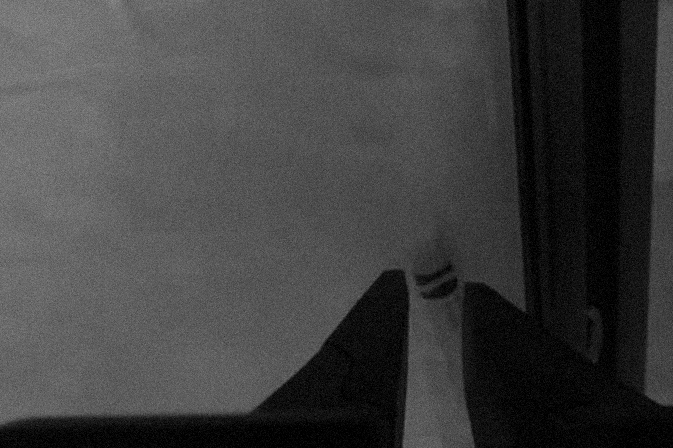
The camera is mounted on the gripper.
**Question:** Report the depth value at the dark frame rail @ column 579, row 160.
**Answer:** Roughly 4.1 in from the viewpoint.

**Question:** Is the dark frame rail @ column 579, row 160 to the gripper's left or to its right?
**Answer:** Right, judging by the image.

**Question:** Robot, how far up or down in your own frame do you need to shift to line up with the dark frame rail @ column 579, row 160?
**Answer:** 1.1 in up in the wrist view.

